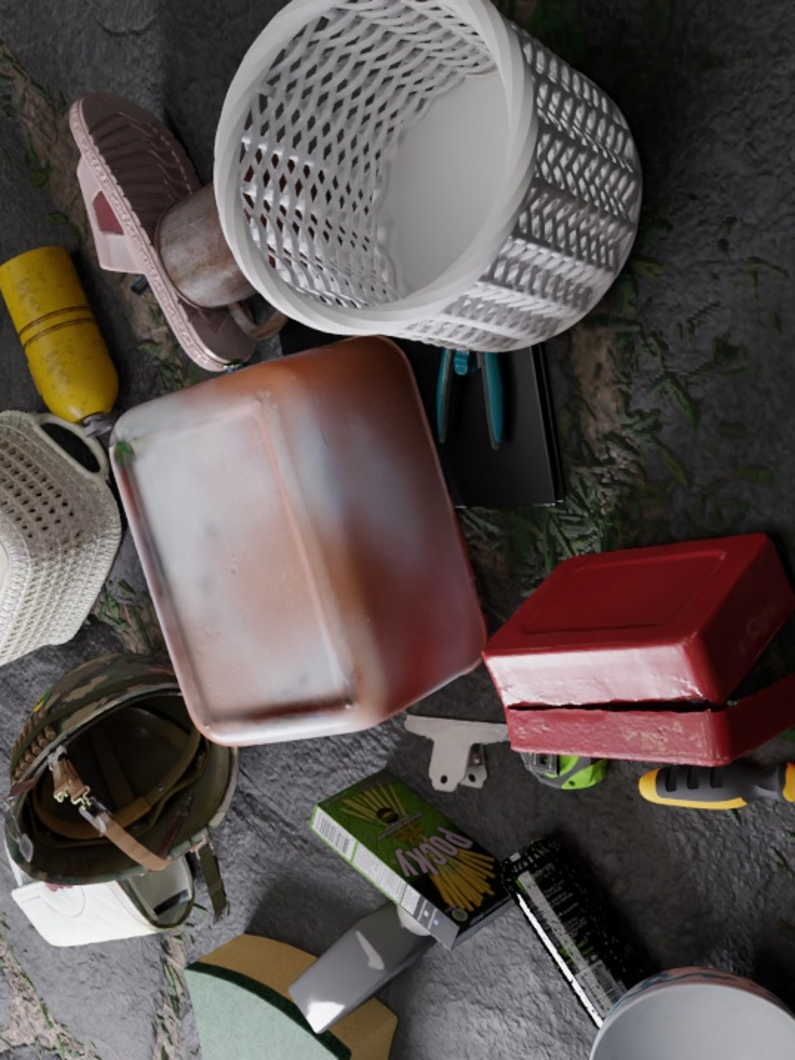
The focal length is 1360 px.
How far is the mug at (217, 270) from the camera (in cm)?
100.4
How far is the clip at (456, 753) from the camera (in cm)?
102.5
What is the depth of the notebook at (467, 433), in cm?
97.5
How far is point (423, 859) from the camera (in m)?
1.026
